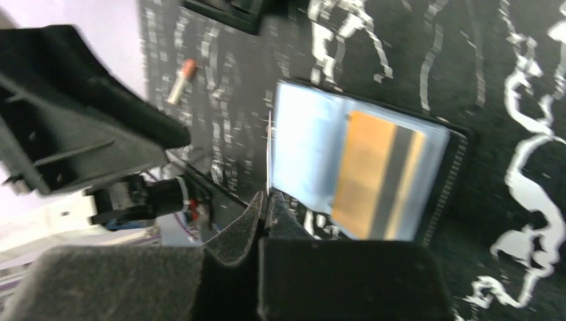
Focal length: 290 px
Which is nearer to us in this shot, the surface at 519,171 or the surface at 251,61?
=> It looks like the surface at 519,171 is nearer.
Which is nearer to us in this shot, the surface at 237,208 or the surface at 482,305?
=> It looks like the surface at 482,305 is nearer.
Which is nearer to us in this shot, the surface at 450,235 or the surface at 79,192?
=> It looks like the surface at 450,235 is nearer.
What's the depth to the surface at 142,154? Give it in centimetres.
=> It's roughly 18.3 cm from the lens.
